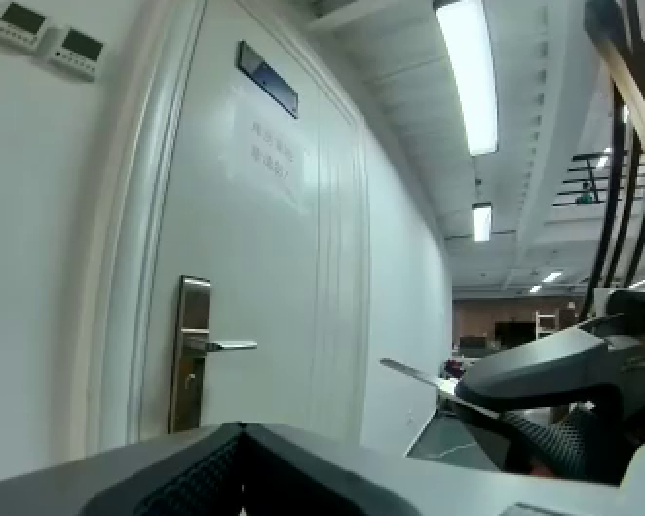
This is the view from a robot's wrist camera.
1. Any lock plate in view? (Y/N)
Y
